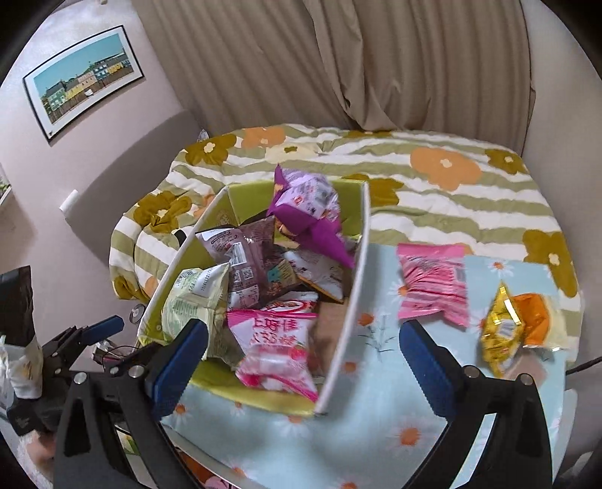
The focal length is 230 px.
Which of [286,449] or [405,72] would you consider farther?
[405,72]

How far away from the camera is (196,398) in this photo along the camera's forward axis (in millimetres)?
290

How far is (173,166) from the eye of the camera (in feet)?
3.232

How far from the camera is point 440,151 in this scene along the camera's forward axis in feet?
2.441

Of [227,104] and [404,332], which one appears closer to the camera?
[404,332]

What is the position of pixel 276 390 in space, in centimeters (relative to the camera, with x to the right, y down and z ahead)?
(-2.5, 13.2, 20.2)

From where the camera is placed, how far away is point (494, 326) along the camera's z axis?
20.9cm

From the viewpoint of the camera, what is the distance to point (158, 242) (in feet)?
2.695

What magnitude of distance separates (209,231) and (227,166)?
941mm

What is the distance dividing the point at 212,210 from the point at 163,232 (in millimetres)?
655

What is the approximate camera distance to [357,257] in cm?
25.2

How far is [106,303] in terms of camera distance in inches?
36.73

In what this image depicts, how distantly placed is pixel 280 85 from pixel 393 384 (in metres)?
1.422

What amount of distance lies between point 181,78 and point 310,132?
0.962m

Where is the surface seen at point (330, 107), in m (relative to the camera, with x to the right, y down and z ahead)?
(0.169, -0.862, 1.117)

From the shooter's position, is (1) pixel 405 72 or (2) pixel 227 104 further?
(2) pixel 227 104

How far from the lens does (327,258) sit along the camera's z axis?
0.987 ft
